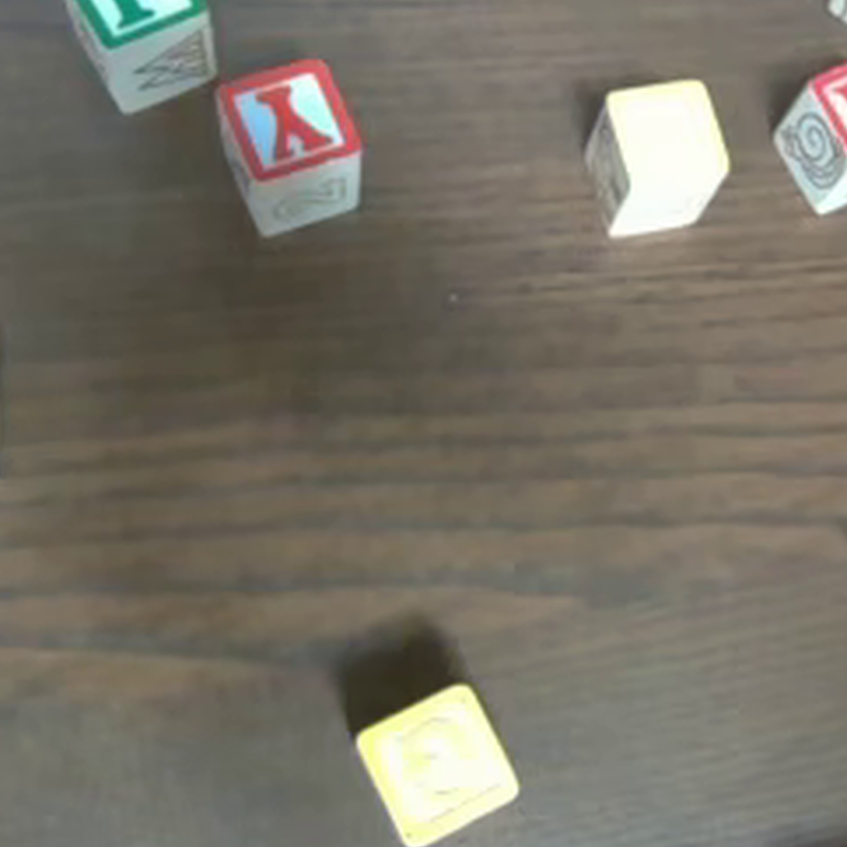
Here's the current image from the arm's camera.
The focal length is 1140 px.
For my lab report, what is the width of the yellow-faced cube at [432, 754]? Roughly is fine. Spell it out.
Three centimetres.

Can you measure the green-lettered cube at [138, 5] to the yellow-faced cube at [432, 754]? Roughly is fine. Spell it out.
Twenty-one centimetres.

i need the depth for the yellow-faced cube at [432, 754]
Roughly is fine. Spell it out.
Twenty-seven centimetres.

